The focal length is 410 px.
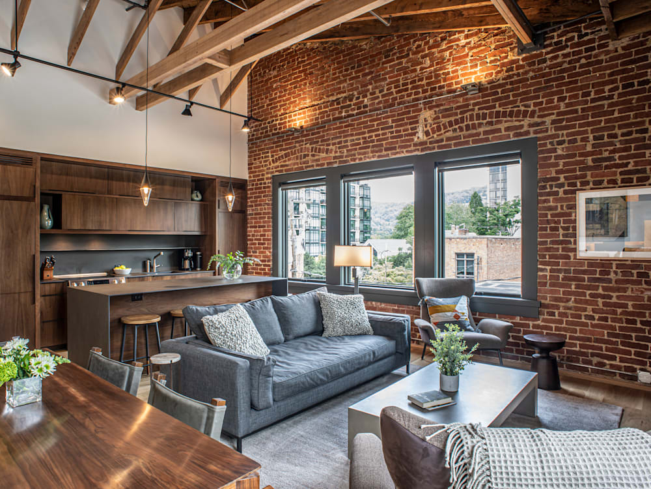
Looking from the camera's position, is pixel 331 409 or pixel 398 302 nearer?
pixel 331 409

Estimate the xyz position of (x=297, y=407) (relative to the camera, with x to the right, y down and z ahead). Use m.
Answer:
(-0.21, 1.21, 3.07)

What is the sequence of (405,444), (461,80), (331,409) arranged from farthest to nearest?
(461,80), (331,409), (405,444)

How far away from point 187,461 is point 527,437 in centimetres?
90

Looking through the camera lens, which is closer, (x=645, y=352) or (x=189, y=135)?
(x=645, y=352)

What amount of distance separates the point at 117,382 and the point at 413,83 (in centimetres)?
481

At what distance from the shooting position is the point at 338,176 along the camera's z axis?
20.3ft

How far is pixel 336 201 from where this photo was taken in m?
6.22

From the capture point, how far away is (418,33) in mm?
5211

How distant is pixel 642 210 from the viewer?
12.5 ft

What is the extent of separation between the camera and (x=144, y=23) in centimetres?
584

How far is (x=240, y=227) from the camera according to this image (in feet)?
24.7

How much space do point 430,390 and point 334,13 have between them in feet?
10.7

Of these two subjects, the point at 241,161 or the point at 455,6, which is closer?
the point at 455,6

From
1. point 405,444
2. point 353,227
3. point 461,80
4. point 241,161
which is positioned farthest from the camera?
point 241,161

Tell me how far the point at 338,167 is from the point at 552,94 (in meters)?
2.89

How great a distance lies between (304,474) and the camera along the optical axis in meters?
2.44

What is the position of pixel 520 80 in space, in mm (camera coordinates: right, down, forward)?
(2139, -1796, 4523)

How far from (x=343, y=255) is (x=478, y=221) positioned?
5.54 feet

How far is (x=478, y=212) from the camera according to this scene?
16.5 ft

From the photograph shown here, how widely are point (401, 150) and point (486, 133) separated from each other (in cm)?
110

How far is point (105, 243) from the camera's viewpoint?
6.28m

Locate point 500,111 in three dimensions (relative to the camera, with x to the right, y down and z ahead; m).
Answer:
(1.98, -1.50, 4.67)
